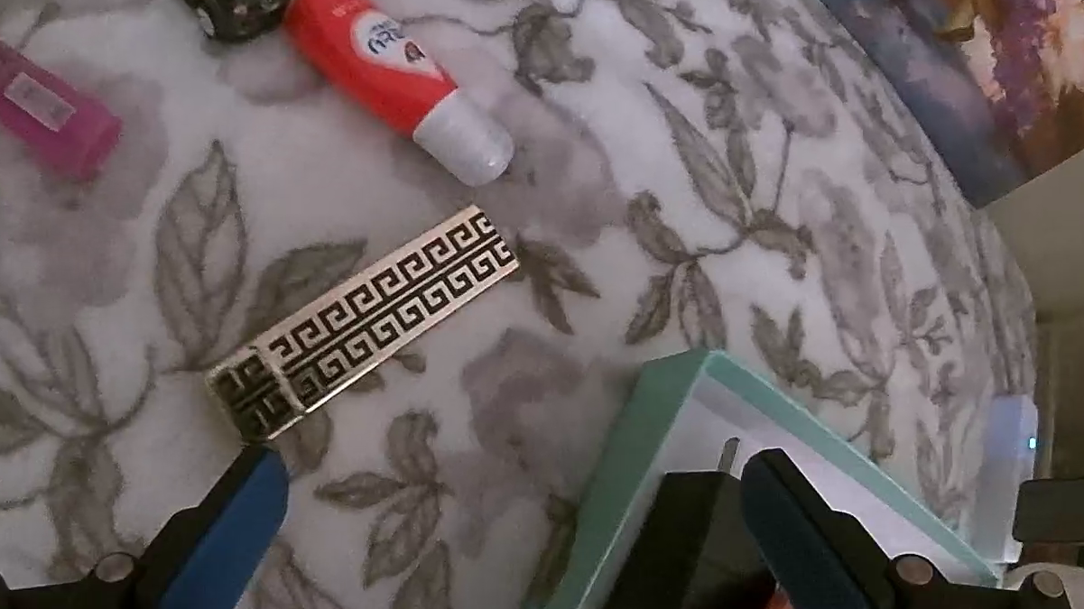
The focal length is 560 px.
In the photo, is the box at x=578, y=567 further right or further left than the red tube? right
To be horizontally centred in the wrist-camera photo, does the lighter need to move right or left? right
In this photo, which way must the lighter travel vertically to reach the red tube: up or down? up
In the image, going from the lighter to the black plug, is the direction up or down? down
left or right: which way does the black plug go to reach the red tube? left
